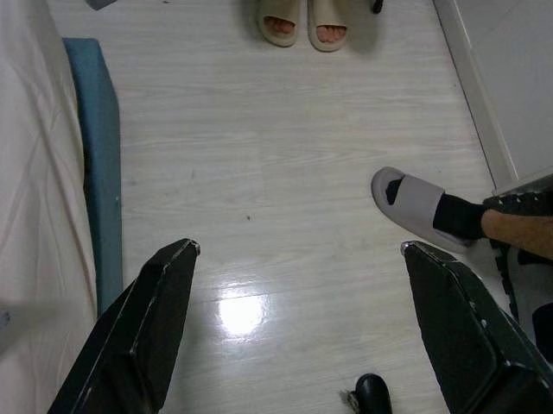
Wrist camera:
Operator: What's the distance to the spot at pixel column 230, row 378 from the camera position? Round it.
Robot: Estimated at 67 centimetres.
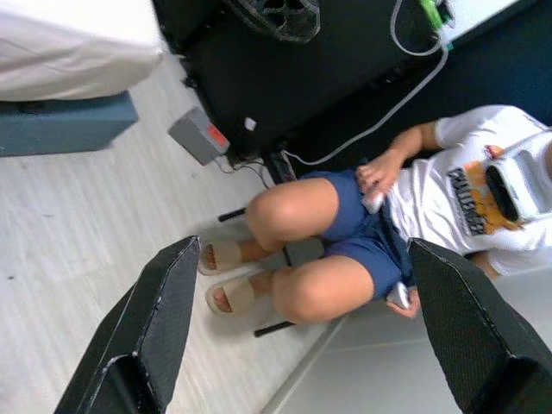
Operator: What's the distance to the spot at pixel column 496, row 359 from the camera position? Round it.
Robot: Estimated at 7 centimetres.
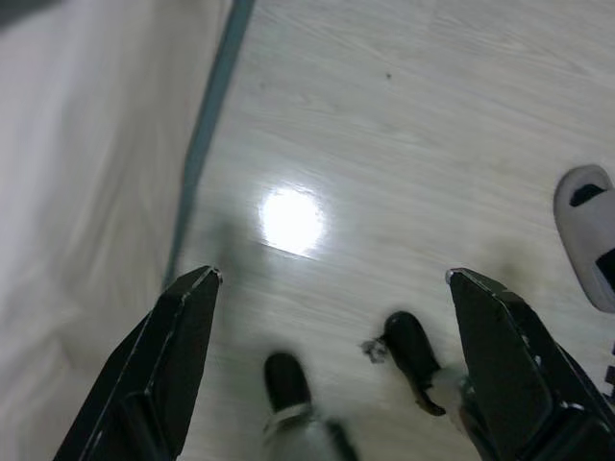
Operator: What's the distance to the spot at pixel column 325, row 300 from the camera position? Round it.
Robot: Estimated at 67 centimetres.
